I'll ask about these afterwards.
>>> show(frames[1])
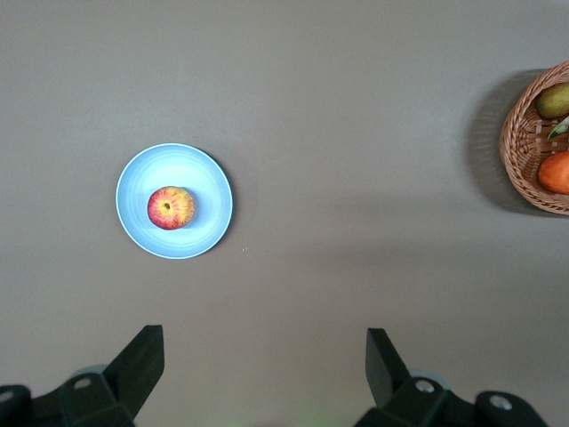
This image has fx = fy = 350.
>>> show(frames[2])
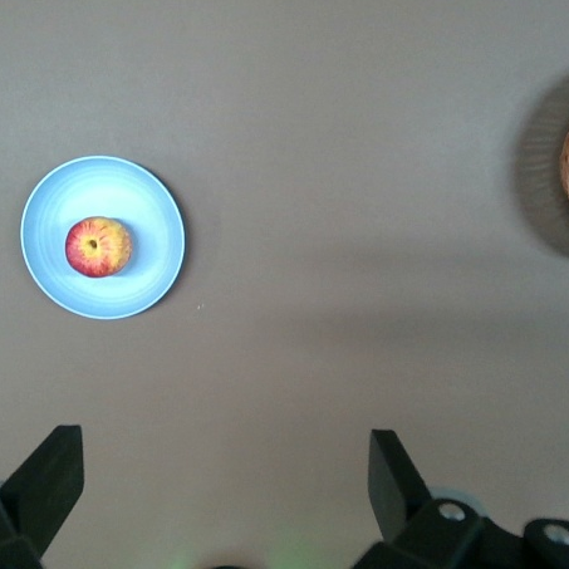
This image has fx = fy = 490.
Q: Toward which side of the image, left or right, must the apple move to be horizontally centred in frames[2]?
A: right
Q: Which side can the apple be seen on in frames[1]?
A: left
